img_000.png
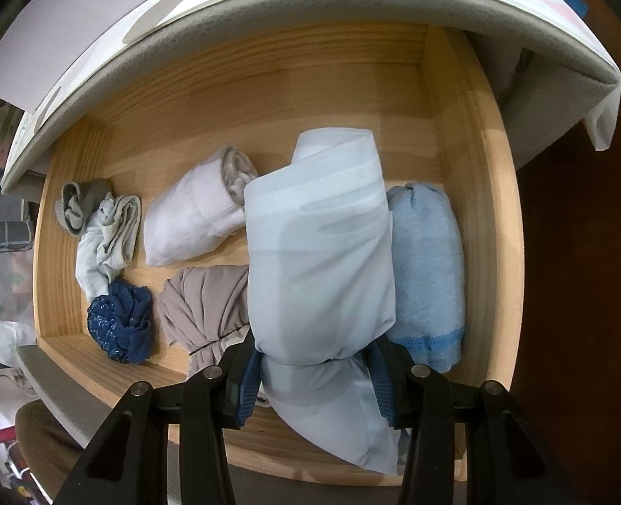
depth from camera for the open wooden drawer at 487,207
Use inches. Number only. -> 3.7
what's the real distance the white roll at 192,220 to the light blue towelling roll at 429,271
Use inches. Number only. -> 5.3
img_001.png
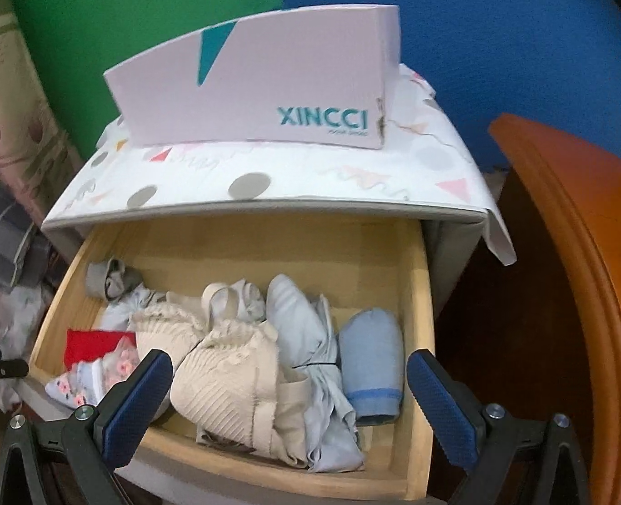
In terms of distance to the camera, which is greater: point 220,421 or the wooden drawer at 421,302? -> wooden drawer at 421,302
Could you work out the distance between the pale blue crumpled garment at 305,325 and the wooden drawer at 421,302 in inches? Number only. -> 3.7
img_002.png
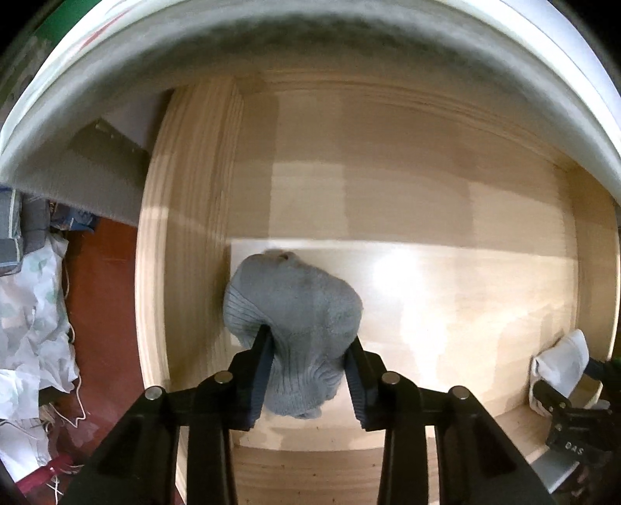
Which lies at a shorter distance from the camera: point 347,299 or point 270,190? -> point 347,299
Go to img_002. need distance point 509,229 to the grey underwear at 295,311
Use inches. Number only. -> 7.7
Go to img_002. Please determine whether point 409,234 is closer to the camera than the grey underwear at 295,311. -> No
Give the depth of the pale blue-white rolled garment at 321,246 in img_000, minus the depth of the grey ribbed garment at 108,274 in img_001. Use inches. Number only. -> -7.2
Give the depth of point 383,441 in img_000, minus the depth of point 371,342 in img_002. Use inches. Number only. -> -2.5
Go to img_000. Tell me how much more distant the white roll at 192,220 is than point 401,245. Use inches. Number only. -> 1.1
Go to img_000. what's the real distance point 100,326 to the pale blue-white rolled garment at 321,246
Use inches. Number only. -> 9.1
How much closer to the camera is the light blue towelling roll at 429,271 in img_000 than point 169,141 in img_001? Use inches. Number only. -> 6.2
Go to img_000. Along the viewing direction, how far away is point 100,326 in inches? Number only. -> 6.9
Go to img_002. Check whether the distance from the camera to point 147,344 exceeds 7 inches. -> No
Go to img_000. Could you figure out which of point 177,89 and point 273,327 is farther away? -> point 177,89
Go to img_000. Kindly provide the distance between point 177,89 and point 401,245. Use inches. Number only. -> 10.2
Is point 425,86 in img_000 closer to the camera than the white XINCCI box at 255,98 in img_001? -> Yes
